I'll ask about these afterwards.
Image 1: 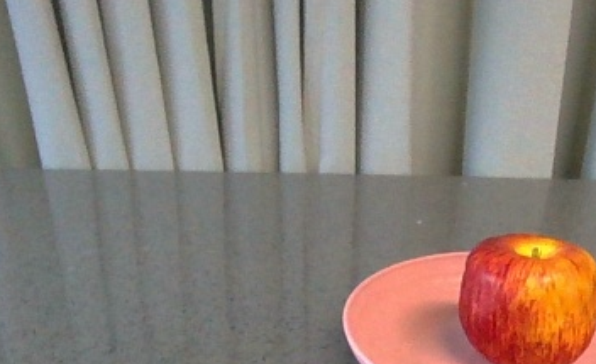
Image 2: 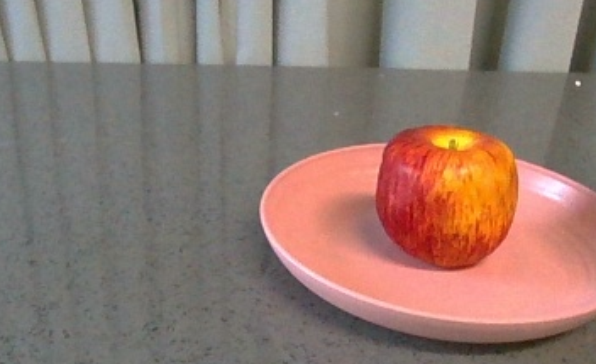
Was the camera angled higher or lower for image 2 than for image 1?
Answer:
Lower
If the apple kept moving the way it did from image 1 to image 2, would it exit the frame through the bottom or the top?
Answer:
The top
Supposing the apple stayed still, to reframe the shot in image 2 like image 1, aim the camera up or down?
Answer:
Up
